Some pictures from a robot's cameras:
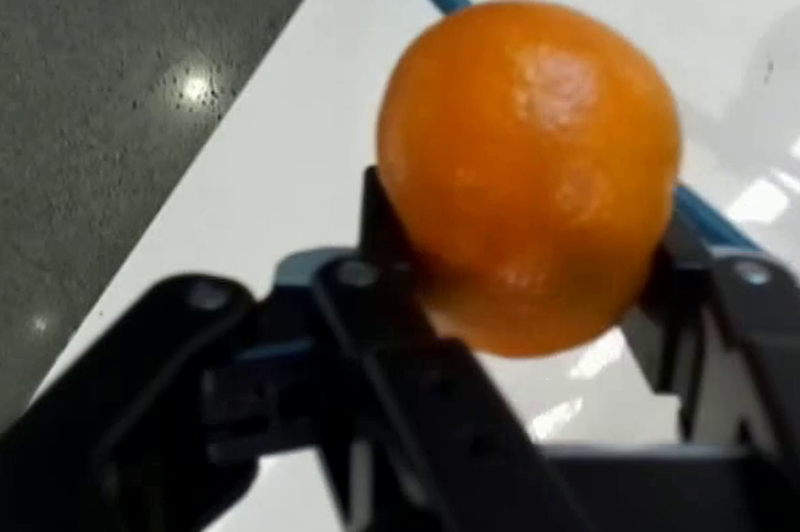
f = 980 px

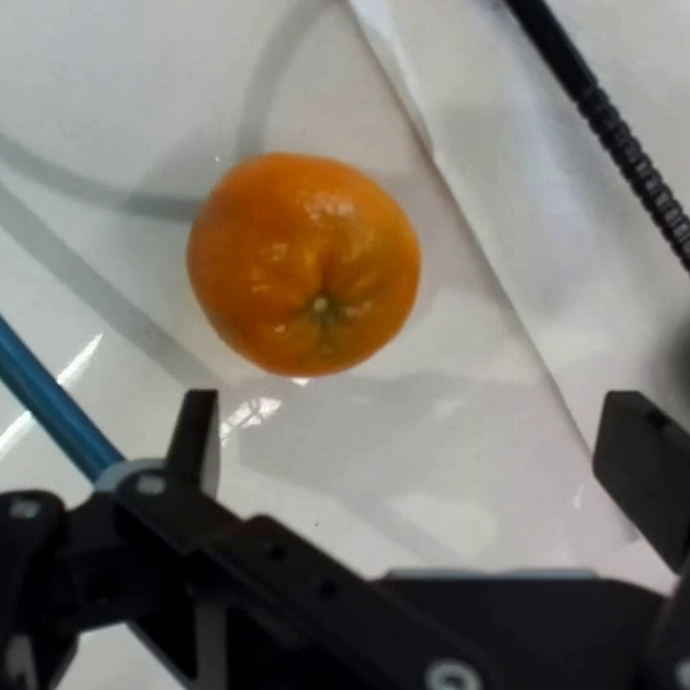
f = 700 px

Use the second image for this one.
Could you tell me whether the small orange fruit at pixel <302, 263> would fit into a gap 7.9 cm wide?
yes
